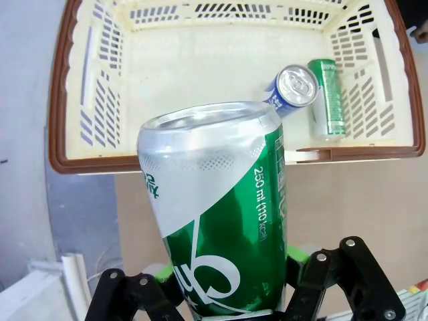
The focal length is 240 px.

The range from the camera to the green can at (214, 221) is 81 millimetres.
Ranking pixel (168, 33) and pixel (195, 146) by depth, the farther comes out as pixel (168, 33).
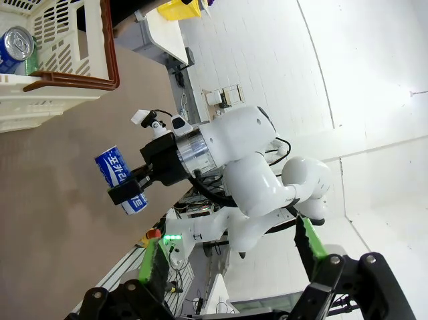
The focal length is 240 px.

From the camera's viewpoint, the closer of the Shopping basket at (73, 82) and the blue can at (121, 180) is the Shopping basket.
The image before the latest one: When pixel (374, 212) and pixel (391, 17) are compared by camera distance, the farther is pixel (374, 212).
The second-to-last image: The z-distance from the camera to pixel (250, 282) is 90 millimetres.
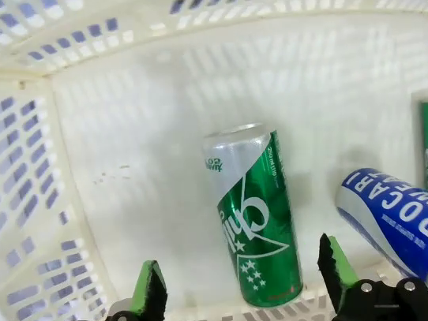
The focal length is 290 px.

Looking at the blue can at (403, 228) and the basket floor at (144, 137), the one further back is the basket floor.
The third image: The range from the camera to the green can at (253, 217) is 178 millimetres.
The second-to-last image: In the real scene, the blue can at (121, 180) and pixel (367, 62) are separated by 4738 millimetres, point to point.
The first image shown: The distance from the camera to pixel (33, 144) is 1330 millimetres.
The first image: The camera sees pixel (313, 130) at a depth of 380 millimetres.
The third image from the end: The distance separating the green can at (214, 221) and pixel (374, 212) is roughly 456 millimetres.
